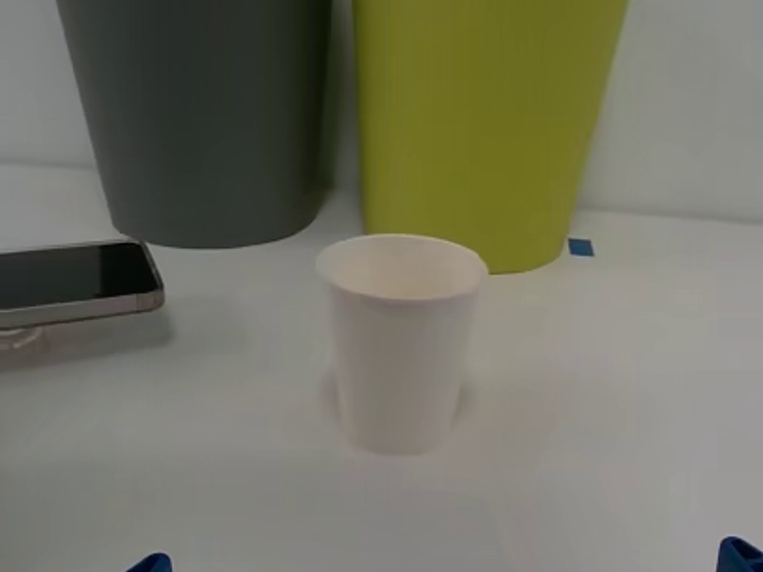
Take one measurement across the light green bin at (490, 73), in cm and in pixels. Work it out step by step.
True size ≈ 16.9 cm
Opposite edges: (357, 69), (603, 100)
Apparent size = √((603 − 357)² + (100 − 69)²) = 248 px
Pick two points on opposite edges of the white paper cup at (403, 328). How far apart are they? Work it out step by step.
True size ≈ 10.1 cm
Opposite edges: (403, 234), (403, 455)
Apparent size = 455 − 234 = 221 px
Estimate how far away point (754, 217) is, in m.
0.679
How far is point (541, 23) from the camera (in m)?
0.432
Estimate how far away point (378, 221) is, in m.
0.542
